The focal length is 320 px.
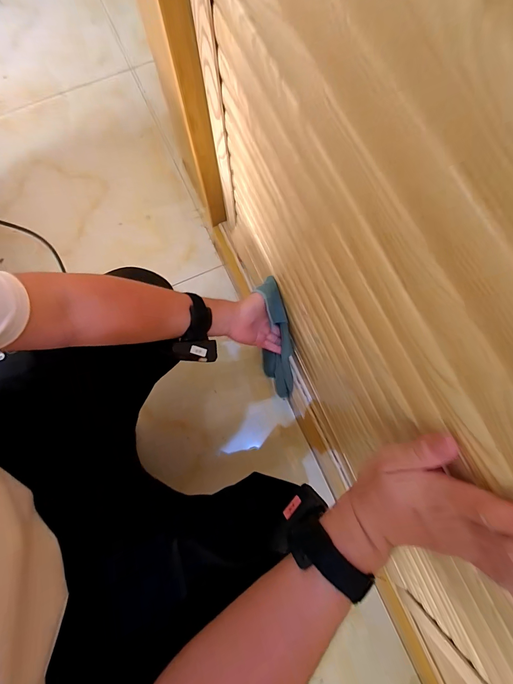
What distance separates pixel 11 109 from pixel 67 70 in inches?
8.68

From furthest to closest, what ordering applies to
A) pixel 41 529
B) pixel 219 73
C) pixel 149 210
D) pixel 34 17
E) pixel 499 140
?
1. pixel 34 17
2. pixel 149 210
3. pixel 219 73
4. pixel 41 529
5. pixel 499 140

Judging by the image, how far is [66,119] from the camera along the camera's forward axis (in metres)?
0.960

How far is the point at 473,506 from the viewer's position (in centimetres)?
21.0

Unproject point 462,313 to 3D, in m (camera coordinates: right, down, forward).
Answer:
(0.114, -0.017, 0.180)

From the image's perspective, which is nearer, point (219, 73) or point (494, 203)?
point (494, 203)

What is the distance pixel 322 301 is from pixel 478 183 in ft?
0.843

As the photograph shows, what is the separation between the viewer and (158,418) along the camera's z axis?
0.779 m

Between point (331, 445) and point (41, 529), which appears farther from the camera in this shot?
point (331, 445)

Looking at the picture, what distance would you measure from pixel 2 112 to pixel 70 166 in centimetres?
33.6

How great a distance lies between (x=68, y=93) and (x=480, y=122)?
4.256ft

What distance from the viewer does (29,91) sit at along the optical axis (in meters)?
0.989

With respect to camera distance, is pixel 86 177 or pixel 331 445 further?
pixel 86 177

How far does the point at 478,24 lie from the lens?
114 mm

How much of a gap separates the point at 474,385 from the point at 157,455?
69.6 cm

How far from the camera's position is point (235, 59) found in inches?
13.32

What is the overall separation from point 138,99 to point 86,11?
1.335 ft

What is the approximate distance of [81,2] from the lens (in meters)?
1.052

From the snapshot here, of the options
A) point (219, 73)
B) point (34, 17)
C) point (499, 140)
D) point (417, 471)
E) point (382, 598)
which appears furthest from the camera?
point (34, 17)

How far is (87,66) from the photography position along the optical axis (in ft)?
3.338

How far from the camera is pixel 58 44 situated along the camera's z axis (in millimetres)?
1033

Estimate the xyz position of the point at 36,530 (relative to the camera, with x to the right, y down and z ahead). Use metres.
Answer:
(-0.226, 0.192, 0.325)

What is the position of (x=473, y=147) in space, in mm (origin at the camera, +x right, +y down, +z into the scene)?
(91, -82, 135)
